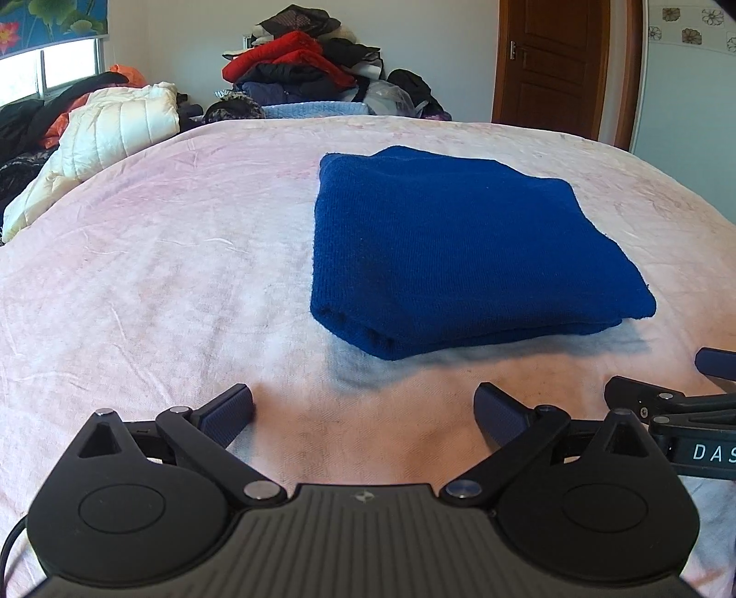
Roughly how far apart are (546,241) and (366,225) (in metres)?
0.109

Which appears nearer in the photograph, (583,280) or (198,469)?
(198,469)

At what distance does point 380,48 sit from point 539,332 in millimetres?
2238

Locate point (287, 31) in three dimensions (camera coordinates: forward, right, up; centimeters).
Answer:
(131.2, -39.1, 138.8)

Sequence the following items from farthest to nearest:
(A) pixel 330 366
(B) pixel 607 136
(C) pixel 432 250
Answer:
(B) pixel 607 136 > (C) pixel 432 250 > (A) pixel 330 366

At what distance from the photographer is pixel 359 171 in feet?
0.756

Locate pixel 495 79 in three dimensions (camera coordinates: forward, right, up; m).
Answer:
(1.776, 0.855, 1.462)

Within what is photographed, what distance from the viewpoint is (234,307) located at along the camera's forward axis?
0.611 feet

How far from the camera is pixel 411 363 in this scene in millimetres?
159

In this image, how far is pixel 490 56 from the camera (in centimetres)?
168.3

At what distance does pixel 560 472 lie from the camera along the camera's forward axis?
0.190 ft

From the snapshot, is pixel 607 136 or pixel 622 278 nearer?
pixel 622 278

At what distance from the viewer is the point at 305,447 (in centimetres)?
12.6

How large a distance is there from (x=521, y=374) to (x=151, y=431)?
15.6 cm

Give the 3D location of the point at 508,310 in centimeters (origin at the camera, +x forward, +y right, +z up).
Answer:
(15.5, 6.9, -0.3)

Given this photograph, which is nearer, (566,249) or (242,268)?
(566,249)

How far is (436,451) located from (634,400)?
0.095 meters

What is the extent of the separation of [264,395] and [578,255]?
0.187 meters

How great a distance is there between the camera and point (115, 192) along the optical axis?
1.113 ft

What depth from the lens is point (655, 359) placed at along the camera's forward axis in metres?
0.153

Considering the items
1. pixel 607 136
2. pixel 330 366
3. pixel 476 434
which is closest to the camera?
pixel 476 434

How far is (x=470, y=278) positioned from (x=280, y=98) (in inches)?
61.35

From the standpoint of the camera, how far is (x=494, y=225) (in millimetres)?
199
